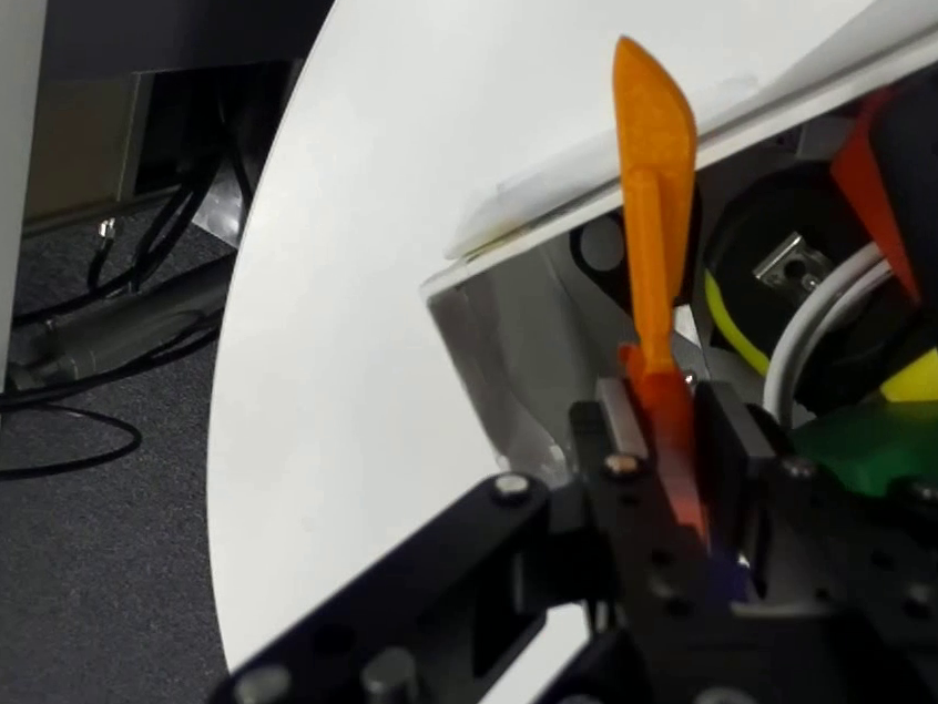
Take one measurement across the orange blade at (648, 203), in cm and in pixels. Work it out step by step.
True span ≈ 1.4 cm
Edges: (624, 205), (690, 200)
Apparent span = √((690 − 624)² + (205 − 200)²) = 66 px
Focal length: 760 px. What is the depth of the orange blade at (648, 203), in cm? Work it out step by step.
Distance from the camera = focal length × true span ÷ apparent span = 760 × 1.4 ÷ 66 = 16.1 cm
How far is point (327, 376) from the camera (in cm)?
36.3
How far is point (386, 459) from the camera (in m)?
0.369
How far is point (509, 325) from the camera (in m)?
0.252
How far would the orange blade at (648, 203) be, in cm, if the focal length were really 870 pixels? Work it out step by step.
Distance from the camera = focal length × true span ÷ apparent span = 870 × 1.4 ÷ 66 = 18.5 cm
